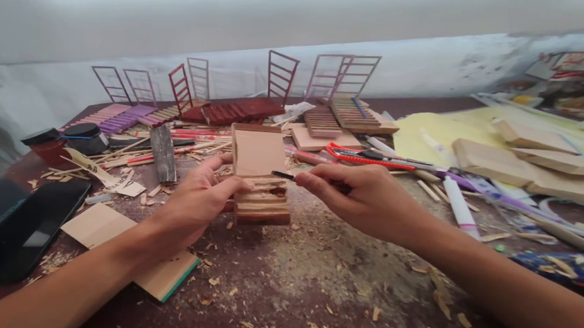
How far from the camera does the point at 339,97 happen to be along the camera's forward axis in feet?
1.878

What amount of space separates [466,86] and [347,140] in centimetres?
47.7

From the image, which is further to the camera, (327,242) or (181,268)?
(327,242)

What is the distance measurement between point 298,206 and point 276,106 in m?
0.273

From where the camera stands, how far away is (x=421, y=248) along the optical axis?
0.735ft

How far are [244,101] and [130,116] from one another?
258 mm

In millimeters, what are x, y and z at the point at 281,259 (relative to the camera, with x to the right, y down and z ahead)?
(-12, 136, 248)

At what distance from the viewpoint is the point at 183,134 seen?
39.0cm

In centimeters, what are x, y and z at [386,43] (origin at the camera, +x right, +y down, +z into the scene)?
(19.2, -34.8, 57.6)

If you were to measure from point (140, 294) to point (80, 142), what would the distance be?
334mm

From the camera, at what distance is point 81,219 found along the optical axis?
0.212 metres

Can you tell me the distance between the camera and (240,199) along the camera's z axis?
237 millimetres

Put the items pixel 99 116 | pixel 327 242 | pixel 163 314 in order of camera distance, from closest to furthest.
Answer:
pixel 163 314
pixel 327 242
pixel 99 116

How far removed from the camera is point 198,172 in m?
0.212

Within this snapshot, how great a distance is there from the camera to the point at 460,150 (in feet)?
1.430

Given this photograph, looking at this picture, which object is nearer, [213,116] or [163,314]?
[163,314]

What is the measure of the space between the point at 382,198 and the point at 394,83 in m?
0.575

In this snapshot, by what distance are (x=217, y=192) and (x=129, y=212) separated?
0.164 meters

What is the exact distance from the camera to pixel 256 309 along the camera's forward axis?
0.668ft

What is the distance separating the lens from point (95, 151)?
323 mm

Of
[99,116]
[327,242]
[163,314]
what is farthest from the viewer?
[99,116]

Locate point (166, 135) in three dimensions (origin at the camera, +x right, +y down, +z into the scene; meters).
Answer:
(-0.214, -0.067, 0.347)
